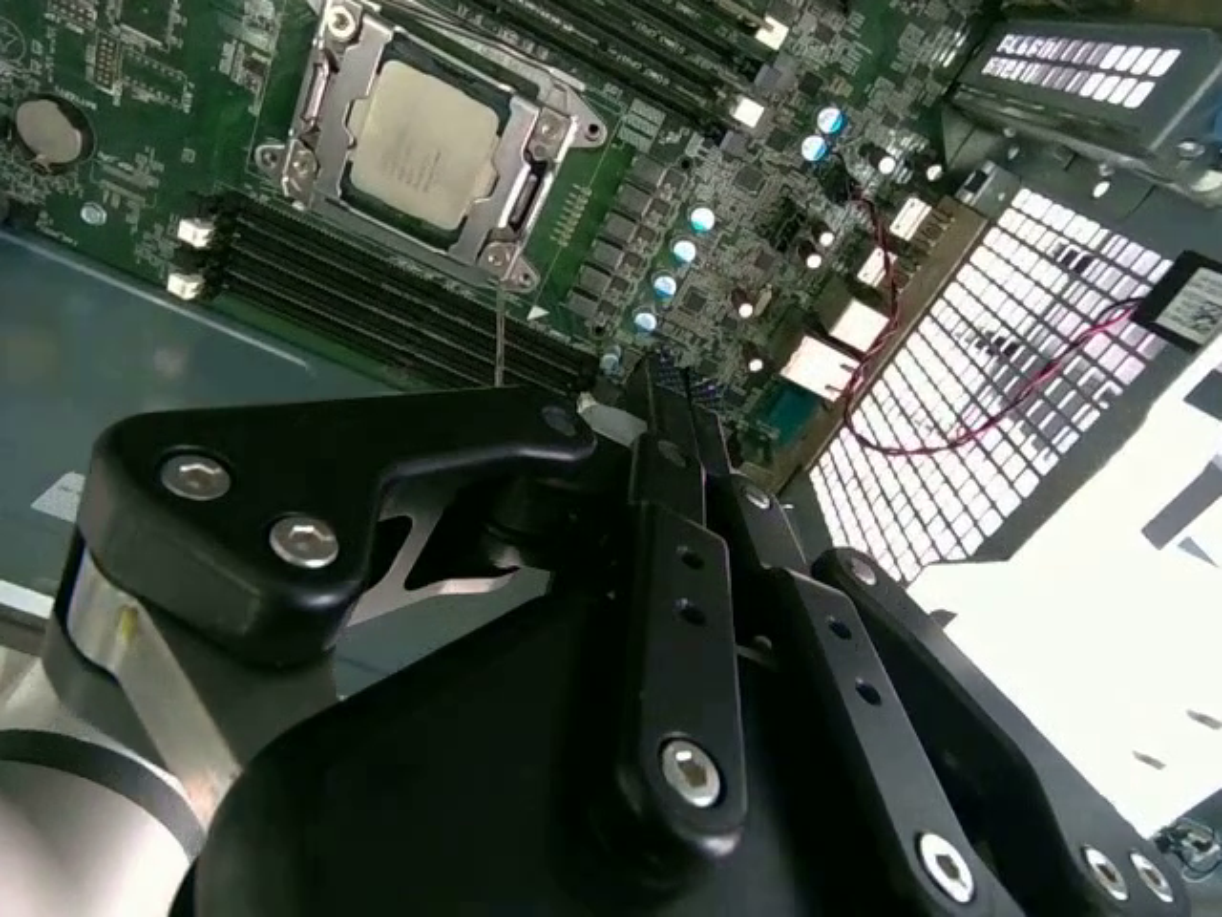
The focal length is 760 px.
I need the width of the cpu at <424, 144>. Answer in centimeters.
Around 4.6 cm, I'd say.
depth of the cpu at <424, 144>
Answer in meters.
Somewhere near 0.242 m.
